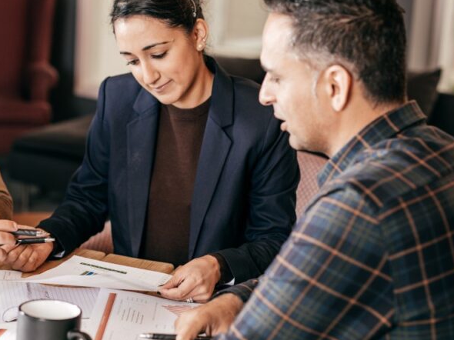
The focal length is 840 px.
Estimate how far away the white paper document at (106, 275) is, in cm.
174.3
